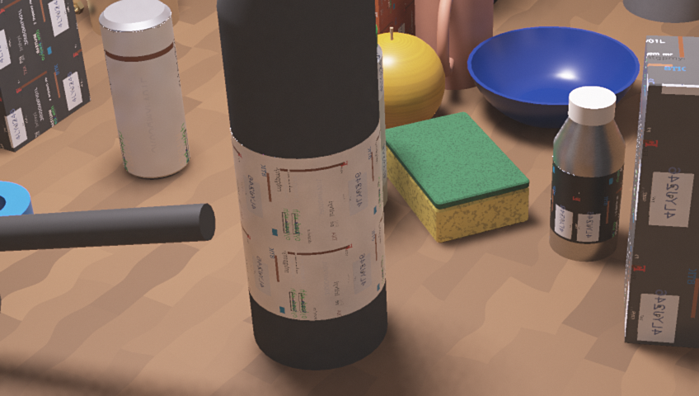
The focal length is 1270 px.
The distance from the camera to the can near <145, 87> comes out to 94.4 cm.
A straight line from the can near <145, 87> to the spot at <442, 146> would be 22.5 cm long.
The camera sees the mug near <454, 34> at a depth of 106.3 cm.
